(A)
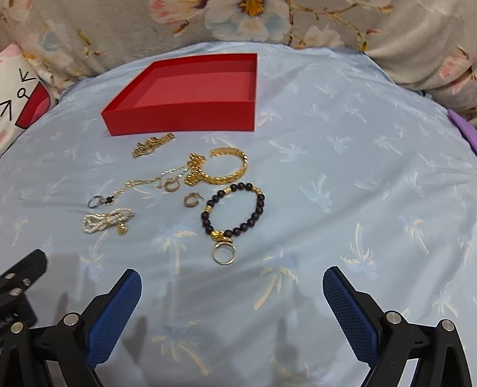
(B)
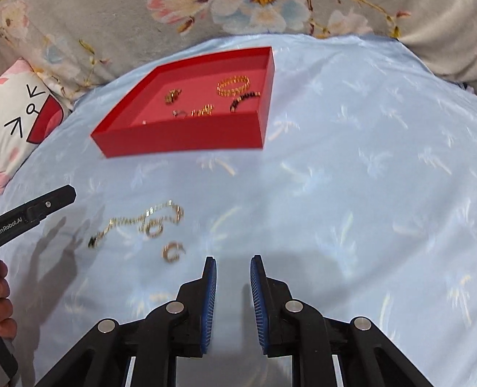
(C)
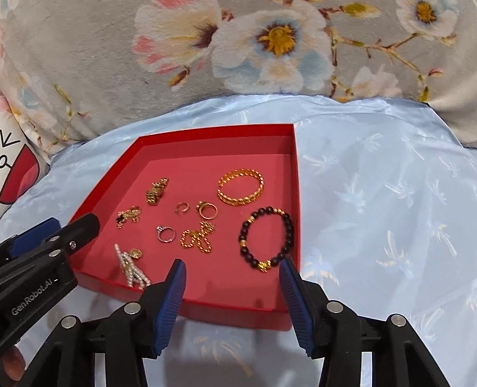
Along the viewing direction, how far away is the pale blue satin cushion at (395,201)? 222 mm
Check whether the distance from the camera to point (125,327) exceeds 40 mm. yes
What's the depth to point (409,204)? 216 mm
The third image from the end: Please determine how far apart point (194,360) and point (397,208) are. 262 mm
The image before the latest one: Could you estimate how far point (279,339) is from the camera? 64 mm
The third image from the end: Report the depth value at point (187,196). 238 mm
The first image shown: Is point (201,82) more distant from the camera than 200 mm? yes
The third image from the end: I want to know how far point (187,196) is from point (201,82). 314 mm
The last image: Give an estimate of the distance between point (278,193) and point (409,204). 169 mm
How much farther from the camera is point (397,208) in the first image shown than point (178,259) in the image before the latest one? 42 mm
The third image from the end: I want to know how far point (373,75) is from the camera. 489 mm
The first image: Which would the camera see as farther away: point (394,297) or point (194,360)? point (394,297)
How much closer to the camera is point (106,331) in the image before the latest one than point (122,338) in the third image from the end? 84 mm
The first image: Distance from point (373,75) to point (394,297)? 592 mm
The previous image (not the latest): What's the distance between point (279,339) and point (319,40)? 574 mm
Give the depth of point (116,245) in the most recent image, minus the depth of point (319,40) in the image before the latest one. -215 mm
